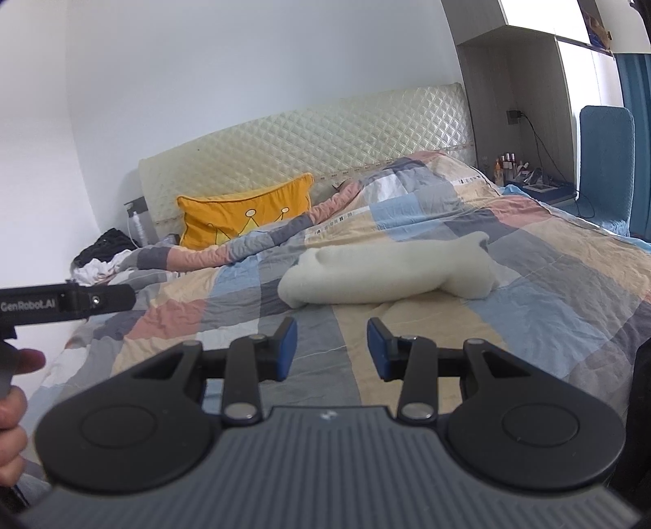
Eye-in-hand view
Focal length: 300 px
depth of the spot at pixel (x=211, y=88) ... 136 centimetres
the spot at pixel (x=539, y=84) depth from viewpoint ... 122 centimetres
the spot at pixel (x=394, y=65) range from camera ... 142 centimetres
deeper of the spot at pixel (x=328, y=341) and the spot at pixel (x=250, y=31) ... the spot at pixel (x=250, y=31)
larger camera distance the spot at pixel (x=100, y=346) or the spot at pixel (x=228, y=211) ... the spot at pixel (x=228, y=211)
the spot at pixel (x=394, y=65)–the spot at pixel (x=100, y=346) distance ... 182 centimetres
